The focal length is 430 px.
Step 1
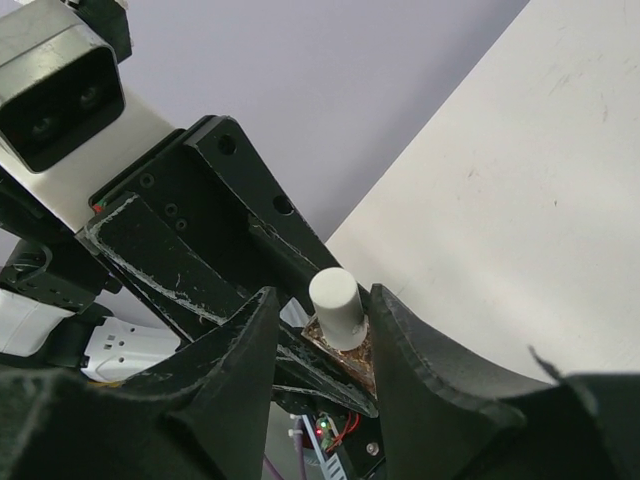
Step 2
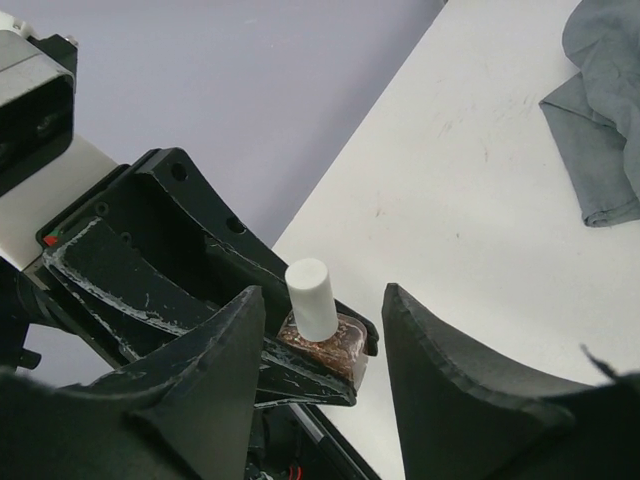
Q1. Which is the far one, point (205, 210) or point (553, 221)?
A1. It would be point (553, 221).

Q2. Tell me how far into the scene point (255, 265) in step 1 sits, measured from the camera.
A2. 7.8 inches, roughly.

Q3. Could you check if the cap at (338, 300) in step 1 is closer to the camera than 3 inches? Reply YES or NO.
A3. NO.

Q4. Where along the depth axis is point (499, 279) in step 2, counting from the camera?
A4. The camera is 18.3 inches from point (499, 279) in step 2.

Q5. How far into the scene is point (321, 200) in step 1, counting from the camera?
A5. Maybe 30.2 inches.

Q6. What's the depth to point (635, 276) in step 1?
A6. Approximately 14.9 inches.

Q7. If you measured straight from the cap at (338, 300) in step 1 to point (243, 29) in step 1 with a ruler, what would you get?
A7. Estimated: 22.6 inches.

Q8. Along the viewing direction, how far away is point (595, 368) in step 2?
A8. It's 14.7 inches away.

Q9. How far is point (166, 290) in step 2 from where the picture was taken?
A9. Approximately 6.3 inches.

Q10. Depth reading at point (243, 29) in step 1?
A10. Somewhere near 23.7 inches.

